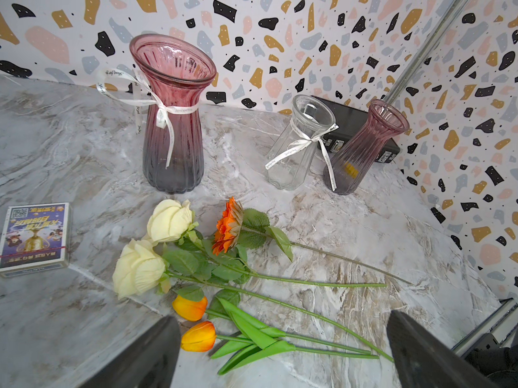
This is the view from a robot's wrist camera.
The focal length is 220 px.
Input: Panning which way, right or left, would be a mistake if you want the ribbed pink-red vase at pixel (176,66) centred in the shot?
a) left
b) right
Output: b
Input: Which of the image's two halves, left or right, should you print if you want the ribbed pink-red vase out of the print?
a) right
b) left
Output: a
